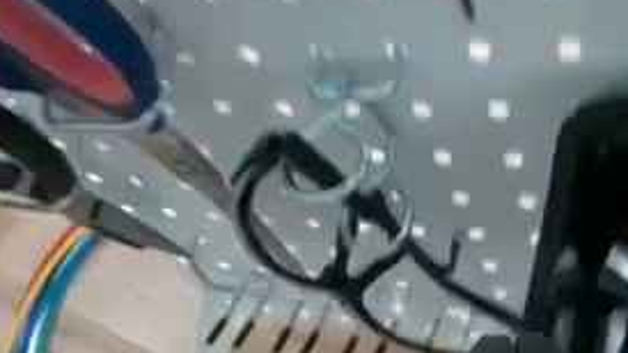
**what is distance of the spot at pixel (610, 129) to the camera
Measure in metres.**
0.175

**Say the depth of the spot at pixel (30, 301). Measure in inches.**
21.6

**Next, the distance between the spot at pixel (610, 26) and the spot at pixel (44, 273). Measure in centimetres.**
47.5

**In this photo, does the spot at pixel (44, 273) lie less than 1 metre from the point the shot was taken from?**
Yes

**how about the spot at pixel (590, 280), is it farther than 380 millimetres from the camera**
No

